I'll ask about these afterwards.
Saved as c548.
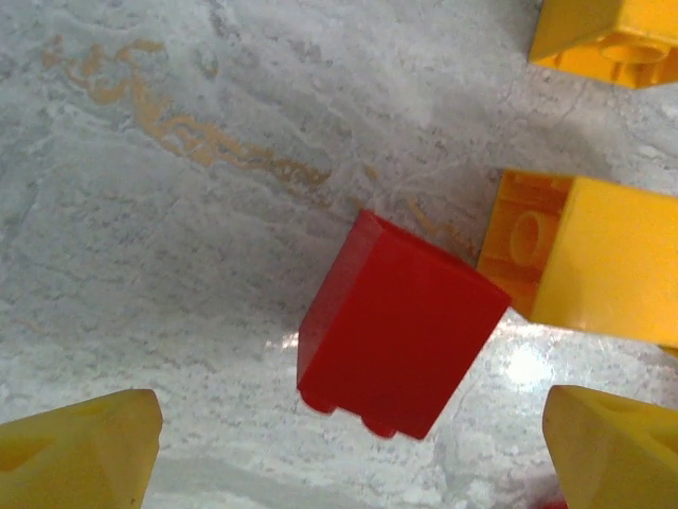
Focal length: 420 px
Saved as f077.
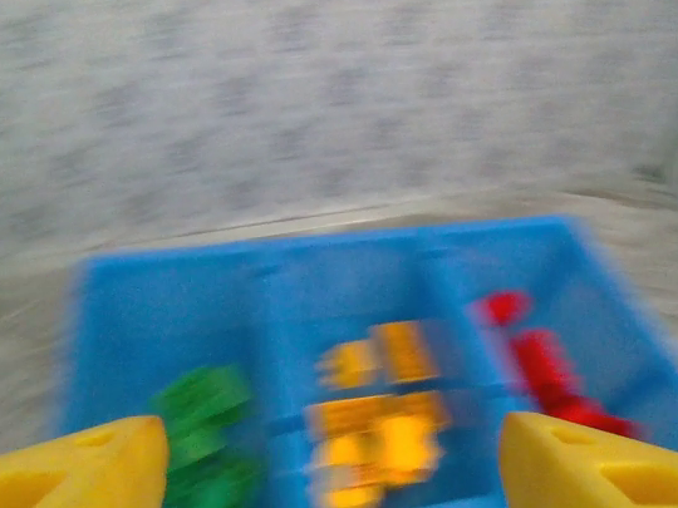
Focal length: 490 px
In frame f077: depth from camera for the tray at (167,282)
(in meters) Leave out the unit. 0.427
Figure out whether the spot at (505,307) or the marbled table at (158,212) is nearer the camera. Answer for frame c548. spot at (505,307)
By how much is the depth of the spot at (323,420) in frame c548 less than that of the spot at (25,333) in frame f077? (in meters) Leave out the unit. 0.348
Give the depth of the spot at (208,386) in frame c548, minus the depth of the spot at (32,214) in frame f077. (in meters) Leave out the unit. -0.399
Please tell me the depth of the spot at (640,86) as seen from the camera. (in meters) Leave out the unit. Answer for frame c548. 0.104
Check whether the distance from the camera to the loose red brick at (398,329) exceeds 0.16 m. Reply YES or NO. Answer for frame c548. NO.
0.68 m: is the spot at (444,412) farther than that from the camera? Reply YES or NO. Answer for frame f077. NO.
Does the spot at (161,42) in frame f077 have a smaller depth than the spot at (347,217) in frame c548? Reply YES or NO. NO.
